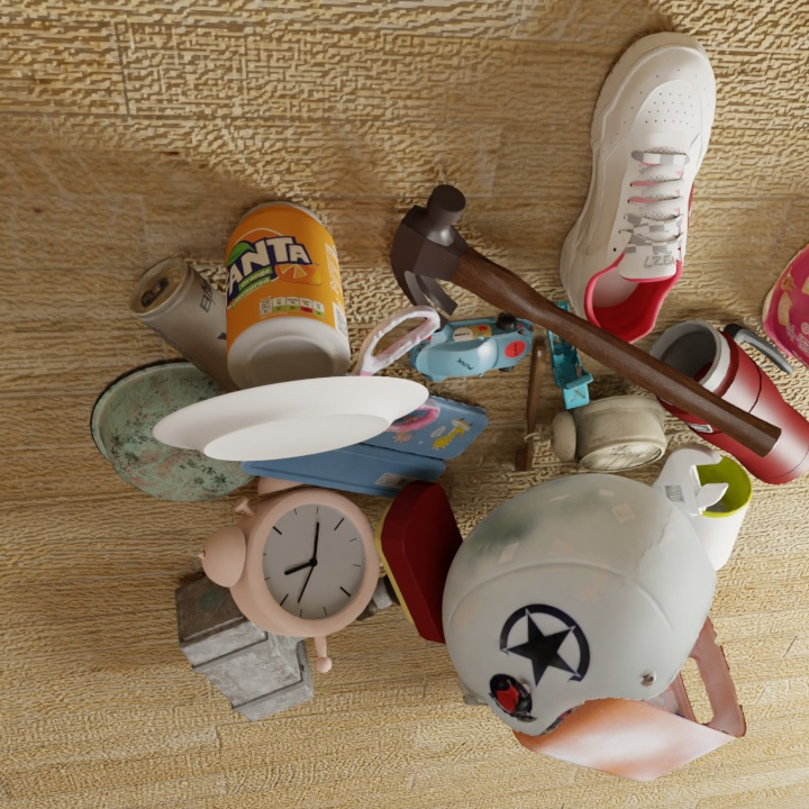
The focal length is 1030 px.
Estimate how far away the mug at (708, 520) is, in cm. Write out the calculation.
Edges: (673, 451), (725, 565)
Physical size parallel to the image plane ≈ 12.9 cm
Apparent size = √((725 - 673)² + (565 - 451)²) = 125 px
Depth = focal length × physical size / apparent size = 1030 × 12.9 / 125 = 106.3 cm
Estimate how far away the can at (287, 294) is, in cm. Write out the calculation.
Edges: (282, 200), (282, 382)
Physical size parallel to the image plane ≈ 12.6 cm
Apparent size = 382 - 200 = 182 px
Depth = focal length × physical size / apparent size = 1030 × 12.6 / 182 = 71.3 cm
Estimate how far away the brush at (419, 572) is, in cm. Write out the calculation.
Edges: (444, 488), (419, 635)
Physical size parallel to the image plane ≈ 14.0 cm
Apparent size = √((444 - 419)² + (635 - 488)²) = 149 px
Depth = focal length × physical size / apparent size = 1030 × 14.0 / 149 = 96.8 cm
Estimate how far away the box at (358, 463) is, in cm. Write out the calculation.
Edges: (280, 479), (481, 407)
Physical size parallel to the image plane ≈ 18.4 cm
Apparent size = √((481 - 280)² + (479 - 407)²) = 214 px
Depth = focal length × physical size / apparent size = 1030 × 18.4 / 214 = 88.6 cm
